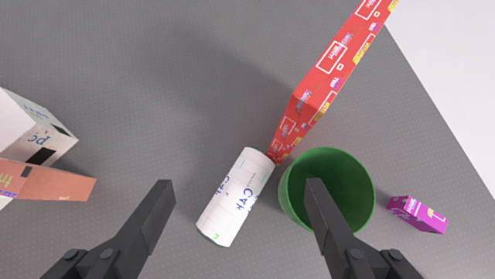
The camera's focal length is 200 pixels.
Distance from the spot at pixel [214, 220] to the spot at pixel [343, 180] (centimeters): 17.4 cm
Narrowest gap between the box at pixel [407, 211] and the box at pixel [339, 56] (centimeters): 16.7 cm
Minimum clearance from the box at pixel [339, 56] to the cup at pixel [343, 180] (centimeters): 1.0 cm
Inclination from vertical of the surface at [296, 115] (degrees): 0°
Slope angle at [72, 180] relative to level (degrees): 90°
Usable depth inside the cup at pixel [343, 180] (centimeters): 10.7 cm
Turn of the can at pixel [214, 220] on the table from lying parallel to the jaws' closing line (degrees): 58°
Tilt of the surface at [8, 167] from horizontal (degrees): 0°
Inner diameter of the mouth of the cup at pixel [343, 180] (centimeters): 9.0 cm
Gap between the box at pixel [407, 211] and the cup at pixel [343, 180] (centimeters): 8.4 cm
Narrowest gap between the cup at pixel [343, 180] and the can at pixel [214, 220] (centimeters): 1.6 cm
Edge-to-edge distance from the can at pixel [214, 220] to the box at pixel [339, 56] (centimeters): 0.4 cm
